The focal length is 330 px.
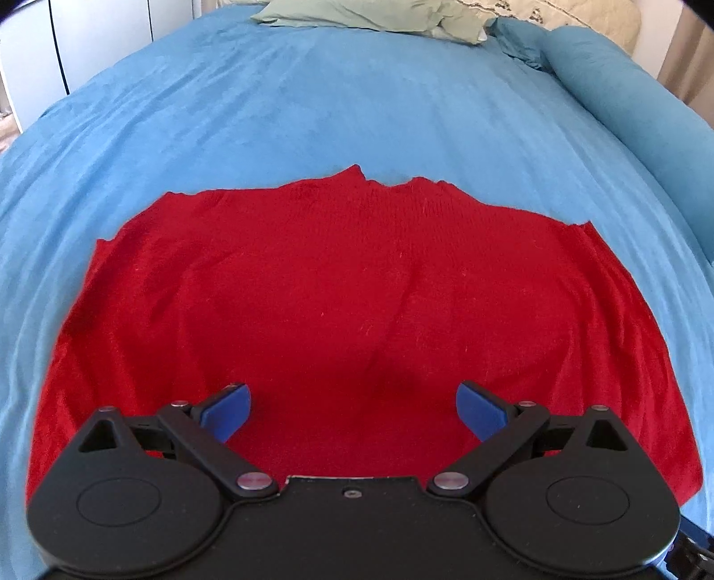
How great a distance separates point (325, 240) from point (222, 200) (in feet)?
0.298

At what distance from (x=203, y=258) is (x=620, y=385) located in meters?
0.305

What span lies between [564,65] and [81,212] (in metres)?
1.053

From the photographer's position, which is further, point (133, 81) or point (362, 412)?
point (133, 81)

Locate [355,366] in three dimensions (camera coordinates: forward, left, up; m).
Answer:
(0.173, -0.001, -0.031)

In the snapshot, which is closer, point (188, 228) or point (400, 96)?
point (188, 228)

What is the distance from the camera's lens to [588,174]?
0.348m

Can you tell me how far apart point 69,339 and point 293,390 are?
0.146 m

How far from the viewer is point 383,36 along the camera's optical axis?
2.025 ft

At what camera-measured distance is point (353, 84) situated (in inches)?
15.47

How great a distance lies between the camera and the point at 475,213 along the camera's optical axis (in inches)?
10.15

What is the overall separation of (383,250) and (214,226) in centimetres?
12.2

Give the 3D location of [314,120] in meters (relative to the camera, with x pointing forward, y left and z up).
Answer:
(0.320, 0.042, 0.206)

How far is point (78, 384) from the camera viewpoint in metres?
0.136

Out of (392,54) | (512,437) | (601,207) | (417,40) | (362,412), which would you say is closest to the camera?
(512,437)

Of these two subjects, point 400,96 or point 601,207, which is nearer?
point 601,207

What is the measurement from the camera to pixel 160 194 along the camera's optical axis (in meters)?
0.239

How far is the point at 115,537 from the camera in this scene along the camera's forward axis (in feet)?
0.116

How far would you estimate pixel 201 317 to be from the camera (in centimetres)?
17.7

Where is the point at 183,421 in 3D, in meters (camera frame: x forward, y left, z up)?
(0.082, 0.049, -0.032)

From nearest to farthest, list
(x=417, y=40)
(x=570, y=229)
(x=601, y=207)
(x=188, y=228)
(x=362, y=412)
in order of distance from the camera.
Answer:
(x=362, y=412)
(x=188, y=228)
(x=570, y=229)
(x=601, y=207)
(x=417, y=40)

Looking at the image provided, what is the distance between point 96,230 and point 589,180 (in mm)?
558

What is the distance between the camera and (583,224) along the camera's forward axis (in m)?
0.270
